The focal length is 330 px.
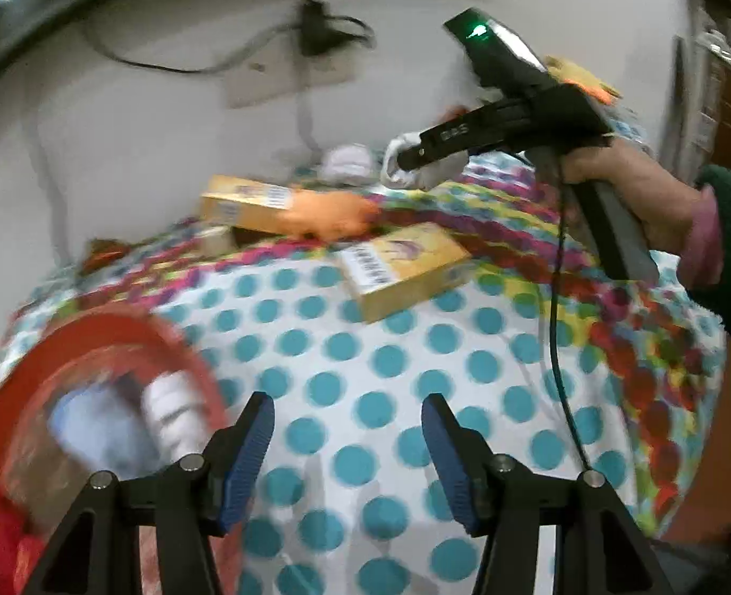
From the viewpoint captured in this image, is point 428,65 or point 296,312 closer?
point 296,312

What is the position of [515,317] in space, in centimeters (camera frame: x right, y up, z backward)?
(11.1, -1.4, -22.4)

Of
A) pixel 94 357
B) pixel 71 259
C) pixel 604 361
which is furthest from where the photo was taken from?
pixel 71 259

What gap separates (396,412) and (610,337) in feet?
0.573

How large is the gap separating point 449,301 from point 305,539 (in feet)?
0.612

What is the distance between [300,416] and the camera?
185 millimetres

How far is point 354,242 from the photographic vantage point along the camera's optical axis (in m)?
0.296

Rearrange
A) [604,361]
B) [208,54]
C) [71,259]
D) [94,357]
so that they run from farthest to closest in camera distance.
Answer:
[71,259] > [208,54] > [94,357] > [604,361]

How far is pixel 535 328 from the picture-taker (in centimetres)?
21.4

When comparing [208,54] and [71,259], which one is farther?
[71,259]

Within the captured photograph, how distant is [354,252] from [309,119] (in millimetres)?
259

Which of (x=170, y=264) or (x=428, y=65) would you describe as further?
(x=428, y=65)

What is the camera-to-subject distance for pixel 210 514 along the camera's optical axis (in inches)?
2.23

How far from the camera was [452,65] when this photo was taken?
16.43 inches

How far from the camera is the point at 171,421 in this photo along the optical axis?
0.137 metres

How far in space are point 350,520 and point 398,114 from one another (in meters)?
0.497

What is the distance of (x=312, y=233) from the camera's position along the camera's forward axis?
12.12 inches

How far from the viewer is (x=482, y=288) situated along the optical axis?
0.245 metres

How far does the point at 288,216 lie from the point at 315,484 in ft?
0.713

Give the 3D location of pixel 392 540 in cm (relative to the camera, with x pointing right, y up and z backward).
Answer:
(1.5, -12.1, -13.0)

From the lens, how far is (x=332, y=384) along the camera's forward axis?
0.199 meters

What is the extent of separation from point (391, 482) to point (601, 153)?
0.740 ft

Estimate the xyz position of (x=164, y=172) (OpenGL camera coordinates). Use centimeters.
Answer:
(-24.7, 15.9, -33.1)
